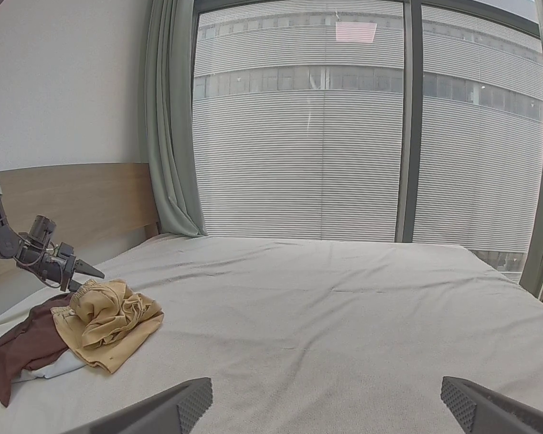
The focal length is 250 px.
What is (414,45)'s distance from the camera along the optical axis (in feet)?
3.80

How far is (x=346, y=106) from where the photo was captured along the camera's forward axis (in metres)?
1.46

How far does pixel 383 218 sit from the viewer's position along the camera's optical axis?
4.870ft

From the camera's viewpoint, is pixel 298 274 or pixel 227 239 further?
pixel 227 239

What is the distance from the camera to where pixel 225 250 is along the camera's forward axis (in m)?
1.28

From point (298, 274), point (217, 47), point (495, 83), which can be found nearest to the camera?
point (298, 274)

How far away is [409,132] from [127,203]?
66.70 inches

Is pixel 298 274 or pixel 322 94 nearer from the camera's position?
pixel 298 274

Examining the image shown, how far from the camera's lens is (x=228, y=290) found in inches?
31.85

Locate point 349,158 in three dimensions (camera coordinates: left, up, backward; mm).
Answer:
(-476, 374, -1493)

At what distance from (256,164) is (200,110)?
55.9cm

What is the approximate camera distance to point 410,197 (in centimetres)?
130.2

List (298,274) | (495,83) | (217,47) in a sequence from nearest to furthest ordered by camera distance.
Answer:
(298,274)
(495,83)
(217,47)

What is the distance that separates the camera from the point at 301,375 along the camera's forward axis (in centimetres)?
40.6

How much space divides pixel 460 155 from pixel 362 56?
0.88m

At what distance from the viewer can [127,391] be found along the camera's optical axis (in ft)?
1.26

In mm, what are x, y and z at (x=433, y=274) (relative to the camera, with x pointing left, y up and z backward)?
(-647, -218, -837)

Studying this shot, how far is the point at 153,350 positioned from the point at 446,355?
2.186 feet

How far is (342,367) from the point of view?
41.2 cm

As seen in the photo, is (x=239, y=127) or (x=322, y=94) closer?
(x=322, y=94)

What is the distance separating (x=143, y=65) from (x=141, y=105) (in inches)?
10.99

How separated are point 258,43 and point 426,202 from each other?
1.50 metres

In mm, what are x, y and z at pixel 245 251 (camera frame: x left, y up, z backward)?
(135, -170, -1257)
